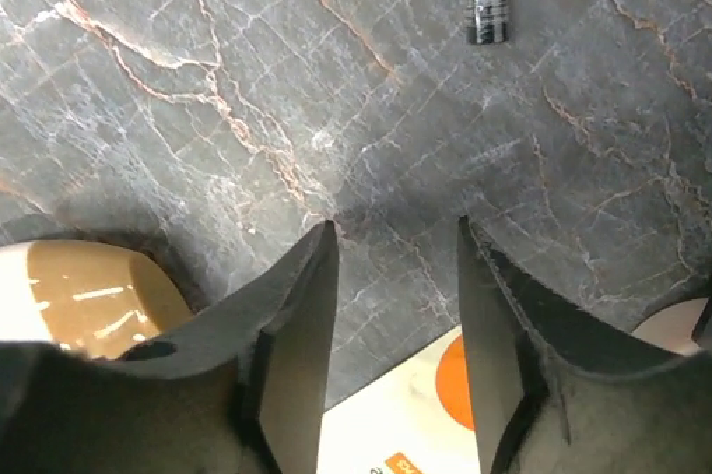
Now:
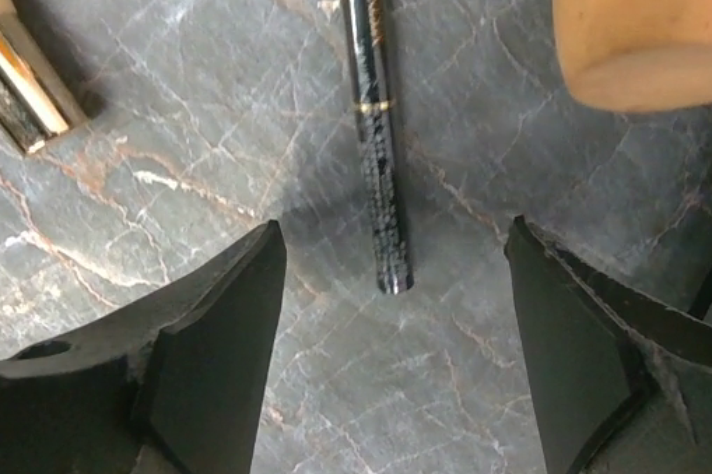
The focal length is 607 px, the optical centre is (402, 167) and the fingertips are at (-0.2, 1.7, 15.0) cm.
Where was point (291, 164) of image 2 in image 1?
out of view
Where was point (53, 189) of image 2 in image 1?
out of view
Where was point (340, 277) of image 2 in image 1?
[417, 45]
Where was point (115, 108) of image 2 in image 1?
out of view
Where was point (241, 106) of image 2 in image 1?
out of view
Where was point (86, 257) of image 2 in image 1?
[127, 33]
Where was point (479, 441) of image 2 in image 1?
[567, 253]
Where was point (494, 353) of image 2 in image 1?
[589, 137]
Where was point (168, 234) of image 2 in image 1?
out of view
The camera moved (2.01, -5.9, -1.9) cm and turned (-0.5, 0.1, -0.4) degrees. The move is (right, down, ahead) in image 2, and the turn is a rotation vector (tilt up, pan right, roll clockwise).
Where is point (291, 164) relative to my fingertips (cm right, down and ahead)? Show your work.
Same point in image 1: out of view, so can't triangulate
Depth by eye ≈ 15.0 cm
Right of the camera = (x - centre x) * depth / focal length = (291 - 402) * 15.0 / 607 = -2.7 cm
Down from the camera = (y - centre y) * depth / focal length = (164 - 167) * 15.0 / 607 = -0.1 cm
Offset = (right, down, depth) - fingertips = (-2.7, -0.1, 15.0) - (-0.2, 1.7, 15.0) = (-2.5, -1.8, 0.0) cm
Would closing now pinch that exact spot? maybe
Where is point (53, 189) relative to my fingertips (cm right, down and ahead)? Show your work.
Same point in image 1: out of view, so can't triangulate
Depth by eye ≈ 15.8 cm
Right of the camera = (x - centre x) * depth / focal length = (53 - 402) * 15.8 / 607 = -9.1 cm
Down from the camera = (y - centre y) * depth / focal length = (189 - 167) * 15.8 / 607 = 0.6 cm
Offset = (right, down, depth) - fingertips = (-9.1, 0.6, 15.8) - (-0.2, 1.7, 15.0) = (-8.9, -1.1, 0.8) cm
Would closing now pinch that exact spot? no
